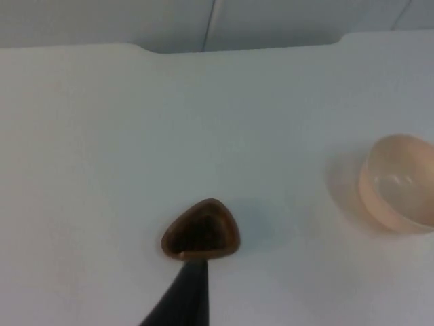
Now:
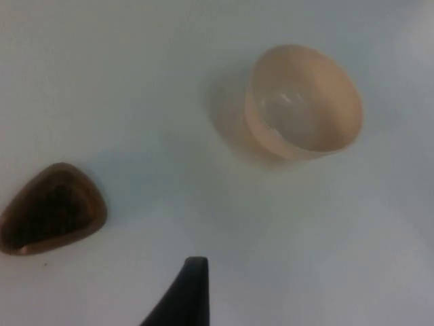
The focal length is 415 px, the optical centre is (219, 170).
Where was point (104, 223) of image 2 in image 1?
[237, 249]
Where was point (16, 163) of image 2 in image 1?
[180, 195]
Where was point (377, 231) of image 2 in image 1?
out of view
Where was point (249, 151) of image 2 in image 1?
[360, 217]
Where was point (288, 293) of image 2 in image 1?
out of view
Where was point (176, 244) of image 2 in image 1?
[290, 281]
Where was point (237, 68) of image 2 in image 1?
[354, 149]
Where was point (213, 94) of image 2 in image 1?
[332, 167]
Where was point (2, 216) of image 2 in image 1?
[168, 228]
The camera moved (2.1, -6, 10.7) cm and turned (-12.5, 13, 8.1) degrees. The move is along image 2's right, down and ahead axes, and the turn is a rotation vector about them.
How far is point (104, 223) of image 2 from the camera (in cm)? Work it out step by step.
Same point in image 1: (237, 249)
Lens distortion: small
Corrected for the turn = (237, 249) rotated by (12.5, -13, -8.1) degrees = (147, 161)
Shift in y = 161 - 223 = -62 px
Pixels from centre = 161 - 170 = -9 px
Depth = (focal length × move down - pixels from centre × move ahead) / shift = (415 × (-6) - (-9) × 10.7) / (-62) = (-2490 - (-96.3)) / (-62) = -2393.7 / (-62) = 38.6 cm
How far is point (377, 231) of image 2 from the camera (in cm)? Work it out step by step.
Same point in image 1: out of view, so can't triangulate
Depth ≈ 51.3 cm
